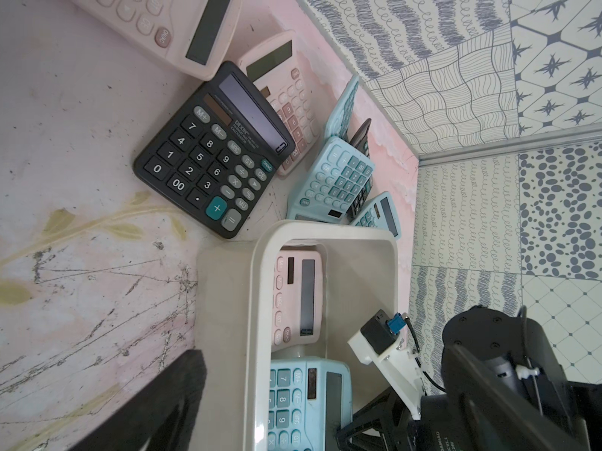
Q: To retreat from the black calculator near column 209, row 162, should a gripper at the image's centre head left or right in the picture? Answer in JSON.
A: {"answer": "right"}
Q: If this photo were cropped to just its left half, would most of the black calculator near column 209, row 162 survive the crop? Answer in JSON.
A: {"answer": "yes"}
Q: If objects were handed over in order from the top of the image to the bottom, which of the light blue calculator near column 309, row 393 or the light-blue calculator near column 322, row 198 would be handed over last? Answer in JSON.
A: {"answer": "the light blue calculator"}
